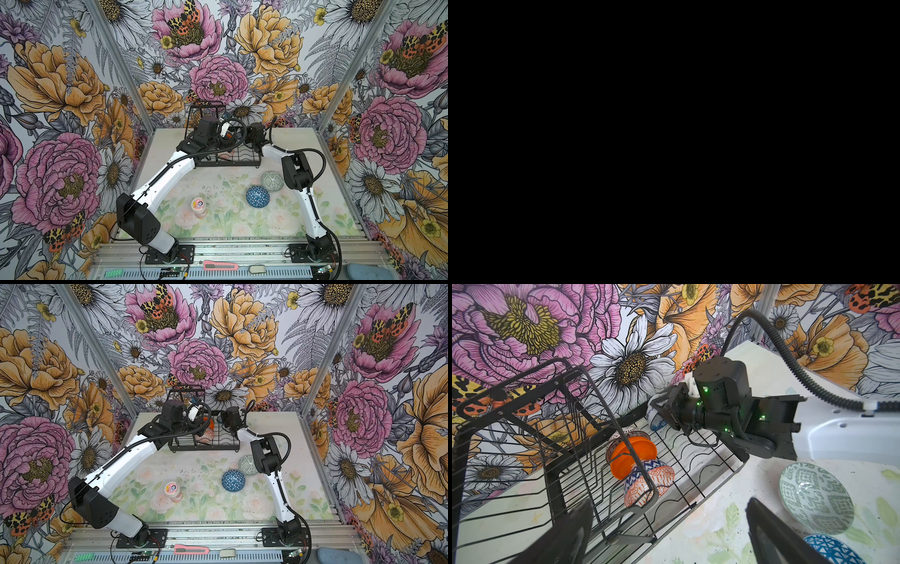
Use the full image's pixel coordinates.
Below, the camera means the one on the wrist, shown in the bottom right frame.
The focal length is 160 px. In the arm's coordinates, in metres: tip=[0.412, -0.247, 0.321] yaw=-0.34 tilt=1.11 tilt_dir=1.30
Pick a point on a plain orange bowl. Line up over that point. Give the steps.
Plain orange bowl: at (643, 447)
Spot straight below the gripper: (688, 535)
Gap right in the image ≈ -0.091 m
Gap up in the image ≈ 0.161 m
Image right, in the arm's axes = (cos(yaw), sin(yaw)) = (cos(-0.34), sin(-0.34)) = (0.943, -0.333)
Image up, in the arm's axes = (-sin(yaw), cos(yaw)) = (0.333, 0.943)
Move = gap right × image right + gap up × image up = -0.091 × (0.943, -0.333) + 0.161 × (0.333, 0.943) = (-0.032, 0.182) m
New position = tip + move = (0.412, -0.247) + (-0.032, 0.182) = (0.380, -0.065) m
Length of the move = √((-0.032)² + 0.182²) = 0.185 m
Lined up before moving (within 0.02 m)? 0.185 ≥ 0.02, so no
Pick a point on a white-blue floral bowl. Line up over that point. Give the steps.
White-blue floral bowl: at (655, 422)
Spot straight below the gripper: (688, 535)
Gap right in the image ≈ -0.076 m
Gap up in the image ≈ 0.260 m
Image right, in the arm's axes = (cos(yaw), sin(yaw)) = (cos(-0.34), sin(-0.34)) = (0.943, -0.333)
Image up, in the arm's axes = (-sin(yaw), cos(yaw)) = (0.333, 0.943)
Move = gap right × image right + gap up × image up = -0.076 × (0.943, -0.333) + 0.260 × (0.333, 0.943) = (0.015, 0.270) m
New position = tip + move = (0.412, -0.247) + (0.015, 0.270) = (0.427, 0.023) m
Length of the move = √(0.015² + 0.270²) = 0.270 m
Lined up before moving (within 0.02 m)? 0.270 ≥ 0.02, so no
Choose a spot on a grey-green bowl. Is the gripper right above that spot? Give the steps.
Grey-green bowl: at (815, 496)
Spot straight below the gripper: (688, 535)
Gap right in the image ≈ 0.273 m
Gap up in the image ≈ 0.057 m
Image right, in the arm's axes = (cos(yaw), sin(yaw)) = (cos(-0.34), sin(-0.34)) = (0.943, -0.333)
Image up, in the arm's axes = (-sin(yaw), cos(yaw)) = (0.333, 0.943)
Move = gap right × image right + gap up × image up = 0.273 × (0.943, -0.333) + 0.057 × (0.333, 0.943) = (0.276, -0.037) m
New position = tip + move = (0.412, -0.247) + (0.276, -0.037) = (0.688, -0.284) m
Length of the move = √(0.276² + (-0.037)²) = 0.278 m
Lined up (within 0.02 m)? 0.278 ≥ 0.02, so no
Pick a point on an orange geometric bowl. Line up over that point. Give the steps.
Orange geometric bowl: at (663, 476)
Spot straight below the gripper: (688, 535)
Gap right in the image ≈ -0.041 m
Gap up in the image ≈ 0.093 m
Image right, in the arm's axes = (cos(yaw), sin(yaw)) = (cos(-0.34), sin(-0.34)) = (0.943, -0.333)
Image up, in the arm's axes = (-sin(yaw), cos(yaw)) = (0.333, 0.943)
Move = gap right × image right + gap up × image up = -0.041 × (0.943, -0.333) + 0.093 × (0.333, 0.943) = (-0.008, 0.101) m
New position = tip + move = (0.412, -0.247) + (-0.008, 0.101) = (0.404, -0.146) m
Length of the move = √((-0.008)² + 0.101²) = 0.101 m
Lined up before moving (within 0.02 m)? 0.101 ≥ 0.02, so no
